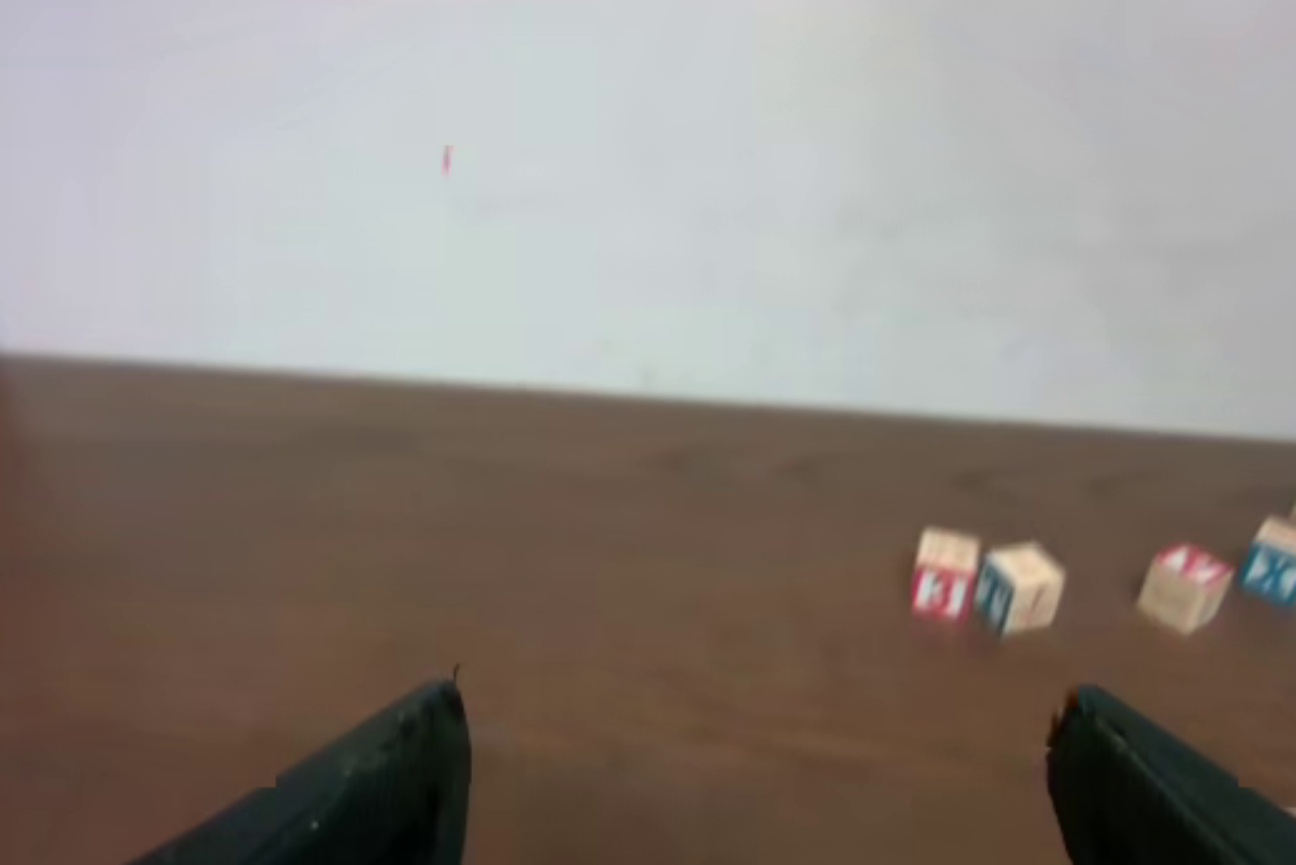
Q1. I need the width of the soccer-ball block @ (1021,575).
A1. 44 millimeters

